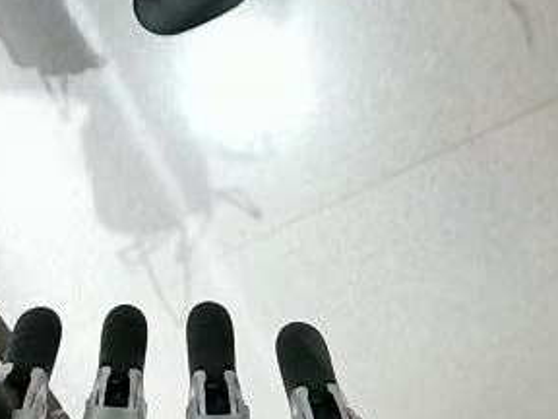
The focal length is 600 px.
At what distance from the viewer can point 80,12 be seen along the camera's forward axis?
0.556m

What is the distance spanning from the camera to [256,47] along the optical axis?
59.9 centimetres

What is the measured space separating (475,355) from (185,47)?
18.74 inches

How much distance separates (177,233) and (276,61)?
0.204 meters

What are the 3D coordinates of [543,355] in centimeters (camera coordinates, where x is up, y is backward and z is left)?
(-16.4, -77.4, -28.6)

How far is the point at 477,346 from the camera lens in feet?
2.473

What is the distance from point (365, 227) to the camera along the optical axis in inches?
26.90

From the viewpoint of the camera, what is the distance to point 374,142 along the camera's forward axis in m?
0.654

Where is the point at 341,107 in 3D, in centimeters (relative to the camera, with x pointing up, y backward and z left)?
(10.3, -63.5, -6.0)

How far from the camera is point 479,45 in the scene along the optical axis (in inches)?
25.32

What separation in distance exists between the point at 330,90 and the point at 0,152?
33.9 cm

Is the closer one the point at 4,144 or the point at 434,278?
the point at 4,144

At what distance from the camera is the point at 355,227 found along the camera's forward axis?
681mm

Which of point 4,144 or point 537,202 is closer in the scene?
point 4,144

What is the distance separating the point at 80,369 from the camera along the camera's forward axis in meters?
0.662

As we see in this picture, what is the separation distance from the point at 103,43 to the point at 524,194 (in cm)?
46.1

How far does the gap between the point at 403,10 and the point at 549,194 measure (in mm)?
253

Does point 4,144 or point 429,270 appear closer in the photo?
point 4,144

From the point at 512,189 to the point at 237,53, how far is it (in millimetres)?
322

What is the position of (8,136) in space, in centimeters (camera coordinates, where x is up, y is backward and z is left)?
(7.4, -57.2, 27.1)

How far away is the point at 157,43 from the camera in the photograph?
1.900 ft
